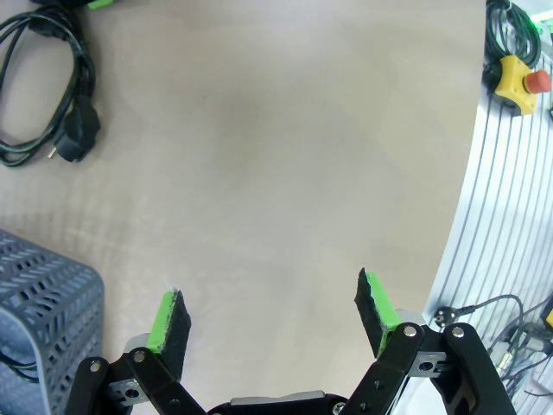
The dark blue basket located at (x=34, y=303) is at a depth of 15.3 centimetres.
The depth at the yellow stop button located at (x=518, y=78) is 35.5 centimetres.
The z-distance from the camera to the spot at pixel (x=460, y=213) is 42.5 centimetres.
